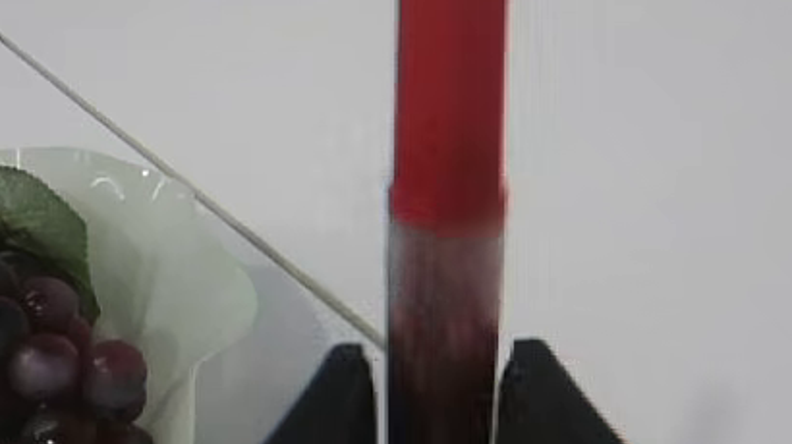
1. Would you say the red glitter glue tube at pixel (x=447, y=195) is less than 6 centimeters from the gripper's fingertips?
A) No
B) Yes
B
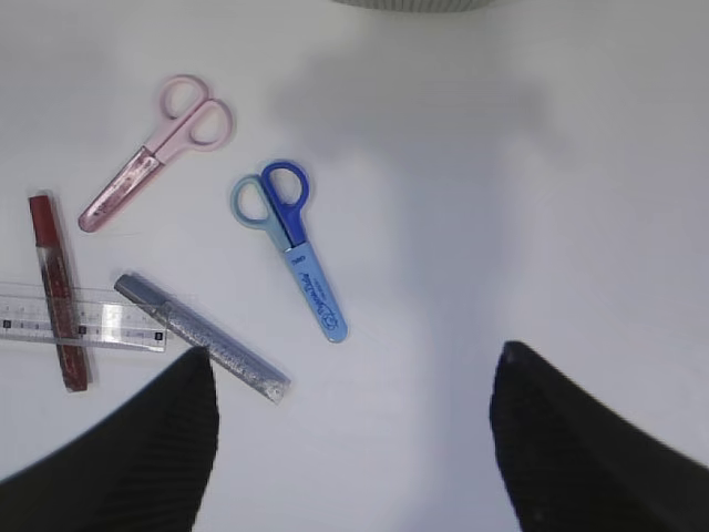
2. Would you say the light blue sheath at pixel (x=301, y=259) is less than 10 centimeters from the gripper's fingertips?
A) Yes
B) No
B
